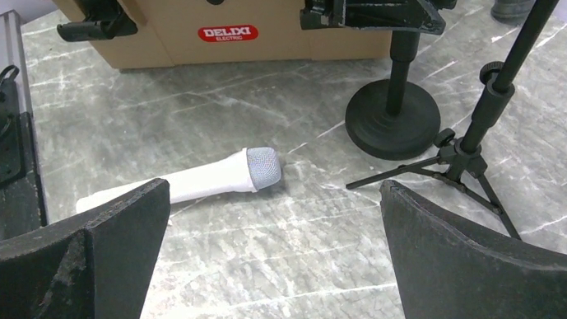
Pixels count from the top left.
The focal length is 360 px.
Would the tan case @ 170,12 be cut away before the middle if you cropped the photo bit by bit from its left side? yes
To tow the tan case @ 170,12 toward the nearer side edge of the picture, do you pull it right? no
